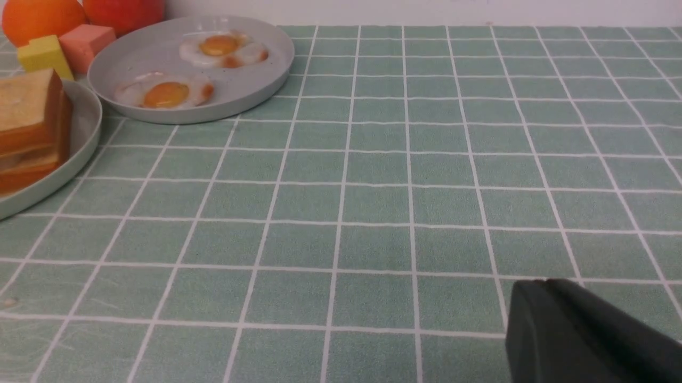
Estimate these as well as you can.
the spot at pixel x=495, y=82 z distance from camera (mm): 452
the spot at pixel x=93, y=76 depth (mm): 442
the spot at pixel x=271, y=206 camera depth (mm): 339
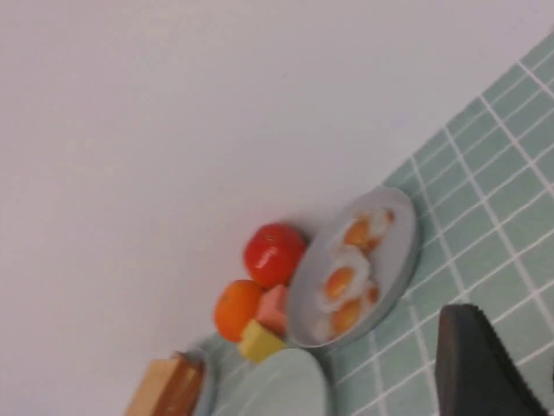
the spot at pixel x=371, y=230 z distance from camera (mm): 555
the spot at pixel x=160, y=334 depth (mm): 781
the spot at pixel x=389, y=112 camera depth (mm): 569
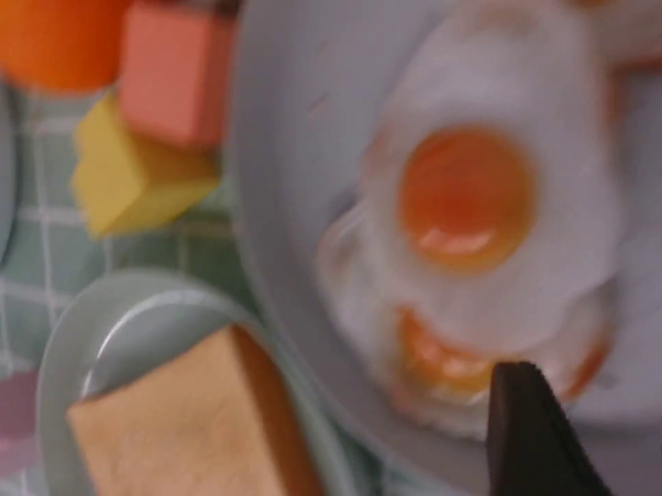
the spot at pixel x=102, y=246 z distance from camera (mm): 310
the spot at pixel x=576, y=364 depth (mm): 169
the spot at pixel x=567, y=238 camera depth (mm): 166
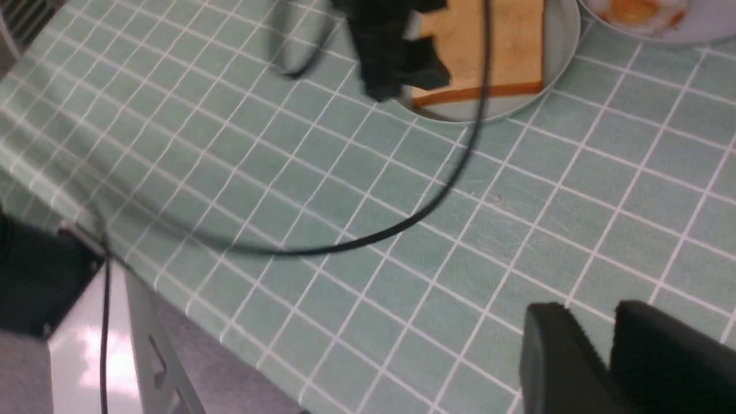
the spot at pixel x=325, y=190 z distance from camera (mm): 509
the spot at pixel x=25, y=110 depth (mm): 703
the spot at pixel x=537, y=42 camera depth (mm): 464
